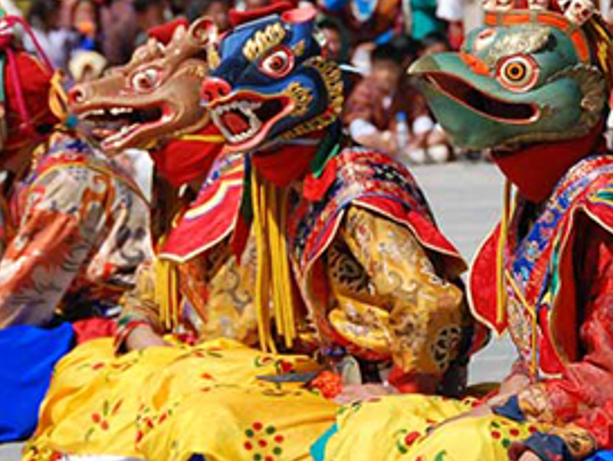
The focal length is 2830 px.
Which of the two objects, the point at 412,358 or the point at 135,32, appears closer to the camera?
the point at 412,358

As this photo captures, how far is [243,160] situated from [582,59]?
5.79 feet

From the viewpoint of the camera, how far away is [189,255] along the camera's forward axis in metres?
7.97

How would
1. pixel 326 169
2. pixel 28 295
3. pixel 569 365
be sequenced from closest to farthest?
pixel 569 365, pixel 326 169, pixel 28 295

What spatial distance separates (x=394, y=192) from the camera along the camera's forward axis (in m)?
7.22

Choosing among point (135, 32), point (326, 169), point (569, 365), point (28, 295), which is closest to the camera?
point (569, 365)

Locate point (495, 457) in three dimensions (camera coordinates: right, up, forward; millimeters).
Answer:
(417, -501, 6242)

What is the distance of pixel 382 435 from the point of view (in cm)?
655

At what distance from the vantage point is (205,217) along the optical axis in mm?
8015

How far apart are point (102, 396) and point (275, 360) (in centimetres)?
60

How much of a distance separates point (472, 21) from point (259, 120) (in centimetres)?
1267

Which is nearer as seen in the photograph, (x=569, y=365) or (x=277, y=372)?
(x=569, y=365)

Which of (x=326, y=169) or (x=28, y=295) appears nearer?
(x=326, y=169)

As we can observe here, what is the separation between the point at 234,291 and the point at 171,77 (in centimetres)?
63

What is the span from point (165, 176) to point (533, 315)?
244 centimetres

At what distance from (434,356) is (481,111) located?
0.94m

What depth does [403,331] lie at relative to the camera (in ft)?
23.1

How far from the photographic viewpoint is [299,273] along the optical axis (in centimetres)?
747

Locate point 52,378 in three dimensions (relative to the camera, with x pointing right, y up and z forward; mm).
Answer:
(-756, -442, 8480)

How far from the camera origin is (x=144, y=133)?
7997 mm

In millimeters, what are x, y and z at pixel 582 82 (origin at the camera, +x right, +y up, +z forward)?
(623, 335, 6360)

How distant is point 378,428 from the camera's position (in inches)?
259

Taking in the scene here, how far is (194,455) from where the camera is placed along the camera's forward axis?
7.32m
